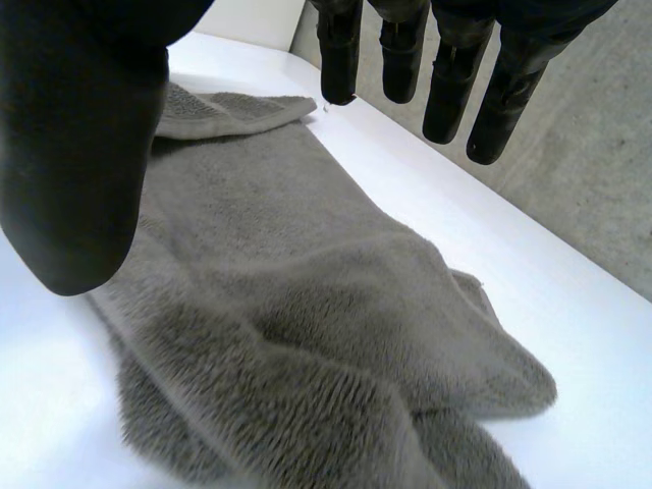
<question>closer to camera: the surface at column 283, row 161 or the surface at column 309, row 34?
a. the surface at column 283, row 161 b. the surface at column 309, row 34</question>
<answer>a. the surface at column 283, row 161</answer>
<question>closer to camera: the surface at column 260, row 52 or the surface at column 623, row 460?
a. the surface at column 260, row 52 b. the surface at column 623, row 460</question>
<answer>b. the surface at column 623, row 460</answer>
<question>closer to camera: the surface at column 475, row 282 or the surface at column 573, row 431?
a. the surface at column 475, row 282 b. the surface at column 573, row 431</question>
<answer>b. the surface at column 573, row 431</answer>
